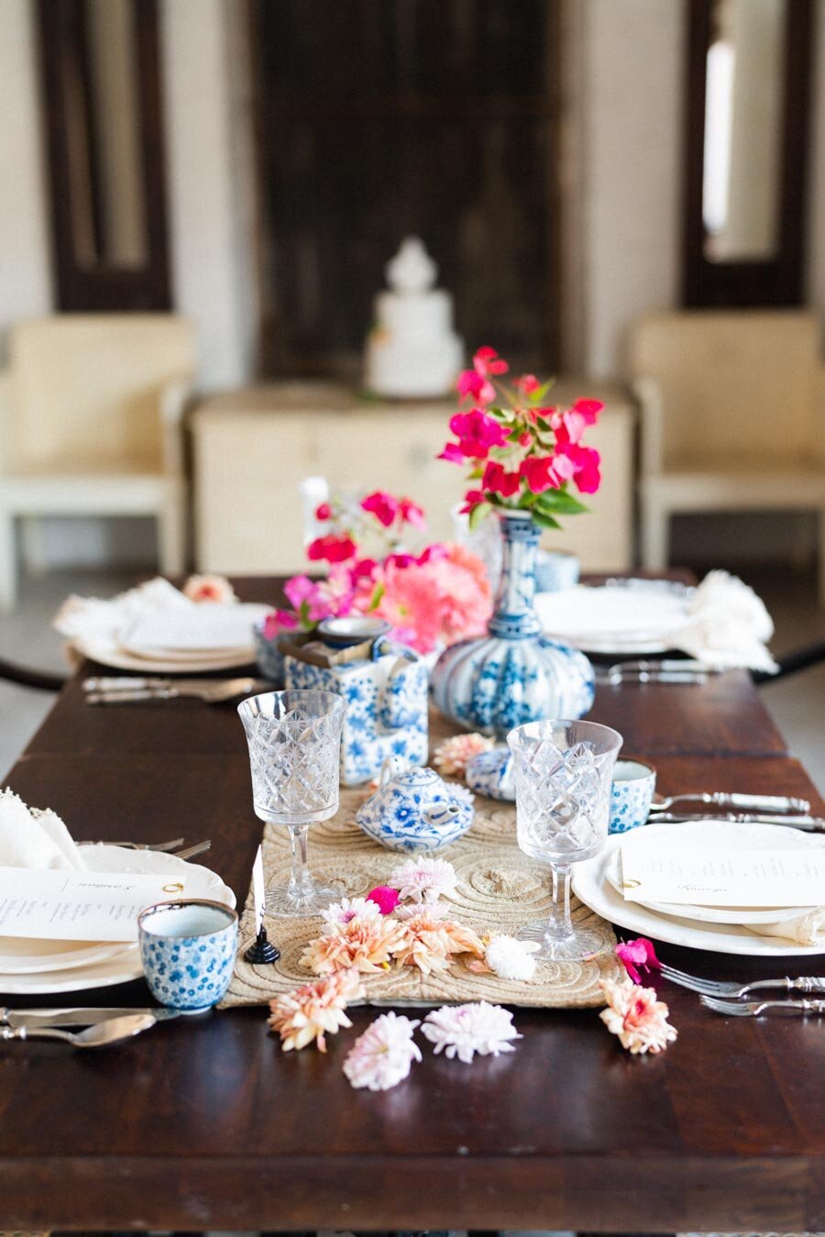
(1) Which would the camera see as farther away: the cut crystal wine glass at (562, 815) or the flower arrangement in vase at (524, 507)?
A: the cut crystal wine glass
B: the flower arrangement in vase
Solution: B
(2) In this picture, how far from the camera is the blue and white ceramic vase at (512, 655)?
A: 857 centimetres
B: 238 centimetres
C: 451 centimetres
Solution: B
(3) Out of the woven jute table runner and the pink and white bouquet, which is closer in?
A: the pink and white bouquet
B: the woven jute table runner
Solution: B
